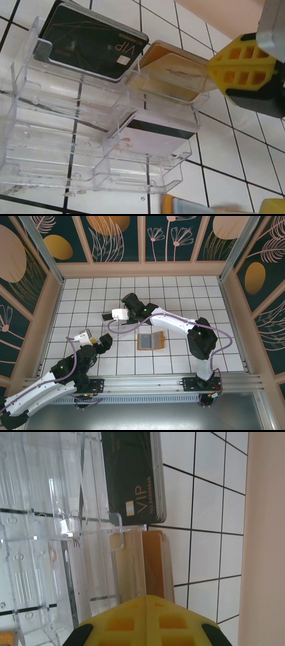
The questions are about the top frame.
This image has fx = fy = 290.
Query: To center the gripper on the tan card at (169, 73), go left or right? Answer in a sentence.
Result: The side of the gripper that the tan card at (169, 73) is on is the right.
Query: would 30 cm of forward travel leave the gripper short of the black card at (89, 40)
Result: No.
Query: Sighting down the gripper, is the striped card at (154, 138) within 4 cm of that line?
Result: No.
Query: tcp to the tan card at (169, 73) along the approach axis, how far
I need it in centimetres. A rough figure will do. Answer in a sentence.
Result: Projected onto the approach axis, the distance from the fingertips to the tan card at (169, 73) comes to 20 cm.
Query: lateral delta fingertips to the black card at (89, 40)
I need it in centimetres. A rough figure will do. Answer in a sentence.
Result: To line the gripper up with the black card at (89, 40), it needs to move 2 cm left.
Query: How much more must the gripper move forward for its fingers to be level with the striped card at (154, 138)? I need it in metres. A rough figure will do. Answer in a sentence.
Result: The remaining forward travel before the fingers are even with the striped card at (154, 138) is 0.19 m.
